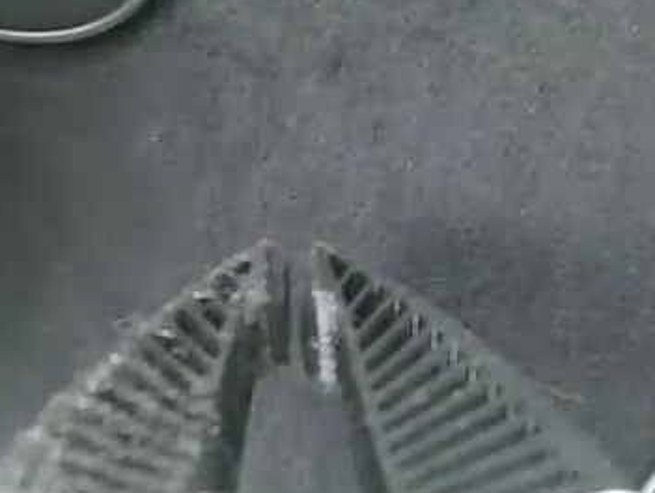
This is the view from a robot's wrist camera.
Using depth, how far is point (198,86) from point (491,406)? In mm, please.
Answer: 82
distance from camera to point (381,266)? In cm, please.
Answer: 15.2
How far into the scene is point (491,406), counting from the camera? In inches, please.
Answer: 3.8
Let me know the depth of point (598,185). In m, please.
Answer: 0.151
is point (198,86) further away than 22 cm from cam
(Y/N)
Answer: N
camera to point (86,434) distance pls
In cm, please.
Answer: 9.3
